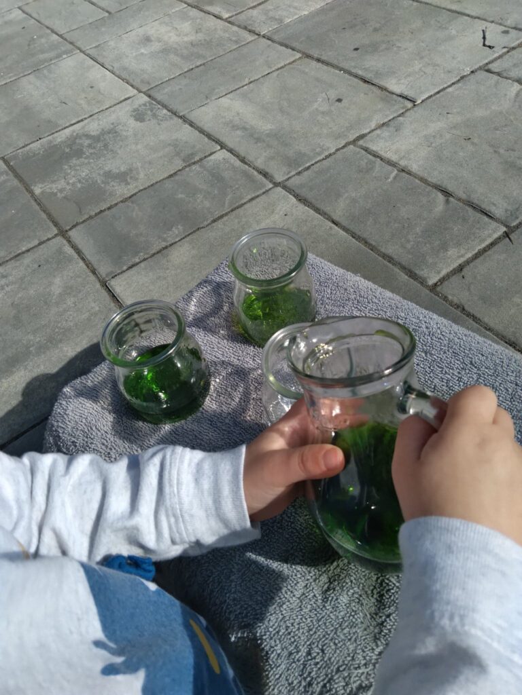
Tell me the actual length of the glass pitcher at (x=359, y=425).
Answer: 14.0 centimetres
Camera-to-glass pitcher at (x=359, y=425) range?
Answer: 53.1 centimetres
